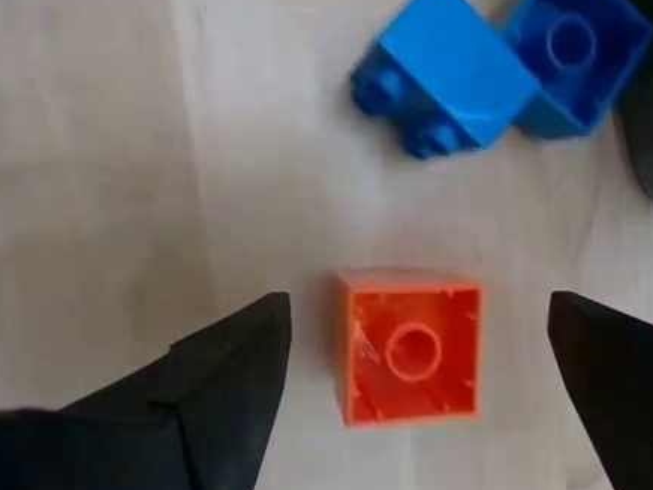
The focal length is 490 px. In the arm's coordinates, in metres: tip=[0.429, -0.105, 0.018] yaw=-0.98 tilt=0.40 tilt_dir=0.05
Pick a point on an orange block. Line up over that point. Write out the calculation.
Orange block: pixel (408, 349)
Going straight down, the gripper lands at: (412, 307)
Error right in the image ≈ -0.001 m
Error up in the image ≈ -0.010 m
Image right, in the arm's axes = (cos(yaw), sin(yaw)) = (cos(-0.98), sin(-0.98)) = (0.557, -0.830)
Image up, in the arm's axes = (-sin(yaw), cos(yaw)) = (0.830, 0.557)
Move = error right × image right + error up × image up = -0.001 × (0.557, -0.830) + (-0.010) × (0.830, 0.557) = (-0.009, -0.005) m
Target = tip + move = (0.429, -0.105) + (-0.009, -0.005) = (0.420, -0.110) m
Length of the move = √((-0.009)² + (-0.005)²) = 0.010 m
Lined up already (within 0.02 m)? 0.010 < 0.02, so yes
